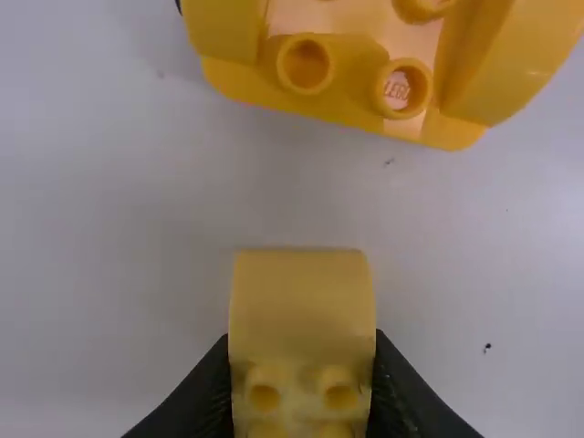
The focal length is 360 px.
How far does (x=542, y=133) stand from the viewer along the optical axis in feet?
0.274

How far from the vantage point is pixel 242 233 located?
0.090 metres

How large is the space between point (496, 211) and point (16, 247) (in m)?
0.123

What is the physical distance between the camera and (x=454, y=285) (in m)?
0.096

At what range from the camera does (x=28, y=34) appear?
7.6 centimetres

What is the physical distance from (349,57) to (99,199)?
68 mm

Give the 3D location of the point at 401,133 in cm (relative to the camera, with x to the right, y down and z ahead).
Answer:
(1.9, -1.6, 6.5)

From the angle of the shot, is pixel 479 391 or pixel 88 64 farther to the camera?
pixel 479 391

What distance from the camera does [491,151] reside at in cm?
8.5

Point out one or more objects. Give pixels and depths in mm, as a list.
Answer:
- small yellow plastic block (301, 307): 76 mm

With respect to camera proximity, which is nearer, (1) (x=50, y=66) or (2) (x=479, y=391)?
(1) (x=50, y=66)

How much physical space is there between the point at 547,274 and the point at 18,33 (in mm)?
139

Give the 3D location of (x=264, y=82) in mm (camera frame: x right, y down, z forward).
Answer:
(-6, -24, 62)

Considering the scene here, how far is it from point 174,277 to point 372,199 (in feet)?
0.181

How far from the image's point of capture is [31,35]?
2.99 inches

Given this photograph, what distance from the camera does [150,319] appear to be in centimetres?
9.8

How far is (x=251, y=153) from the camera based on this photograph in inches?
3.31

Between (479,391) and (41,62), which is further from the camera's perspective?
(479,391)
